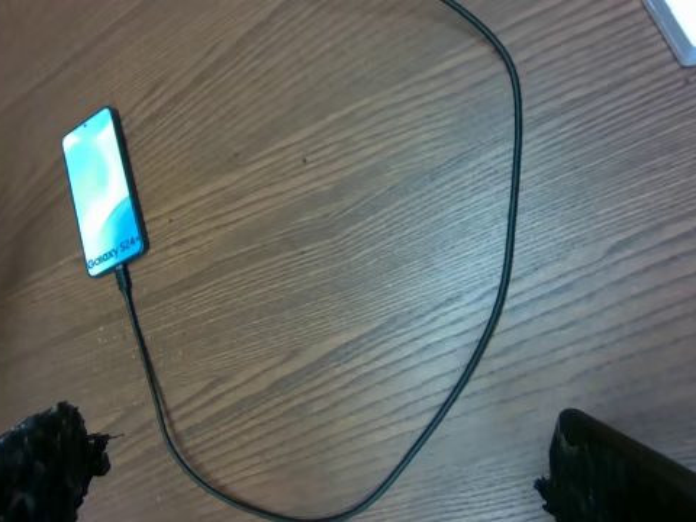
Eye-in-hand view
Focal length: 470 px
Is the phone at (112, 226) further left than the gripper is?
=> Yes
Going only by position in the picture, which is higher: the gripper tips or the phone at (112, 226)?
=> The phone at (112, 226) is higher in the picture.
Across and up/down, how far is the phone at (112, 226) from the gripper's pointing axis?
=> Move 204mm left and 86mm down.
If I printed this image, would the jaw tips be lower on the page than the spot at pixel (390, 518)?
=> No.
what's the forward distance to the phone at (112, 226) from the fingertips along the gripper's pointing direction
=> 344mm ahead.
